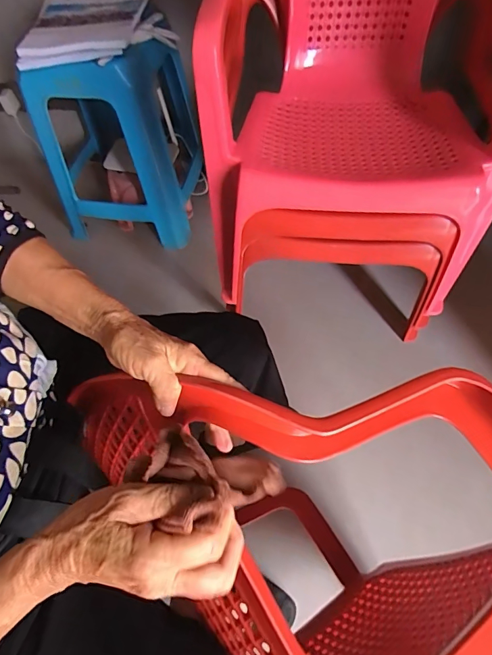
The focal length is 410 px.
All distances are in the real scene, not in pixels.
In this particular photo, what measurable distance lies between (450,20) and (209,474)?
0.972 meters

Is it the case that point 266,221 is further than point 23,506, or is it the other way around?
point 266,221

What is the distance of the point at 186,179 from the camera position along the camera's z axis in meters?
1.281

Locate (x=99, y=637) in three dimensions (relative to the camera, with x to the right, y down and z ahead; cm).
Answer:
(-12.7, 26.7, 35.4)

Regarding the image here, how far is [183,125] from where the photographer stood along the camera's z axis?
3.721 ft

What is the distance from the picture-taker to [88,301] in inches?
13.72

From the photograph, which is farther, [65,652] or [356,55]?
[356,55]

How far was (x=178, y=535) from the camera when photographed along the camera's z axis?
0.251m

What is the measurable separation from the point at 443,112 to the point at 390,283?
42.2cm

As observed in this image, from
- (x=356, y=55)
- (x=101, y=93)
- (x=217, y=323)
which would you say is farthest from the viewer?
(x=101, y=93)

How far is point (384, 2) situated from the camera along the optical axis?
26.13 inches

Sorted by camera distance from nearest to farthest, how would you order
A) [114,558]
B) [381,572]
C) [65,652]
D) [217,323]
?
[114,558] → [65,652] → [217,323] → [381,572]

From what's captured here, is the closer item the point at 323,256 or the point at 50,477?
the point at 50,477

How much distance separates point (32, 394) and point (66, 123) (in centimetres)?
122.3

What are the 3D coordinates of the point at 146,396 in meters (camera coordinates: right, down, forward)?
(-0.092, 0.064, 0.375)

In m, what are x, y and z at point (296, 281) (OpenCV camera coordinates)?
(0.132, -0.122, 1.075)

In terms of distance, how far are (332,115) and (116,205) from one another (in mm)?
598

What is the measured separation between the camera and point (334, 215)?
646 millimetres

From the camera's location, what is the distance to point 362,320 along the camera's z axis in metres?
1.030

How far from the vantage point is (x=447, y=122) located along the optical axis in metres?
0.658

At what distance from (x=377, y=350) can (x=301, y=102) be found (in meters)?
0.583

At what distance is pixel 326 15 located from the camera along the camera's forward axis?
679mm

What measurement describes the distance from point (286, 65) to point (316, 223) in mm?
296
